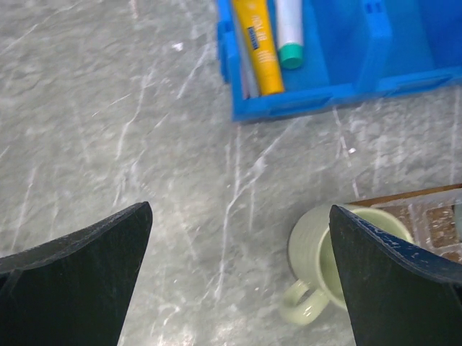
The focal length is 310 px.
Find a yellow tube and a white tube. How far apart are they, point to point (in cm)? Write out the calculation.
Yellow tube: pixel (271, 77), depth ≈ 37.3 cm
White tube: pixel (289, 19), depth ≈ 38.5 cm
Difference across the image ≈ 8.0 cm
Depth difference = 38.5 − 37.3 = 1.2 cm
Total distance = √(difference across the image² + depth difference²) = √(8.0² + 1.2²) = 8.1 cm
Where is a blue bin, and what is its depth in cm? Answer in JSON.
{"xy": [385, 46], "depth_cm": 30.9}
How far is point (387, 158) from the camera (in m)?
0.404
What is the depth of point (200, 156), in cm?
38.1
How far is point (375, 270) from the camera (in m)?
0.095
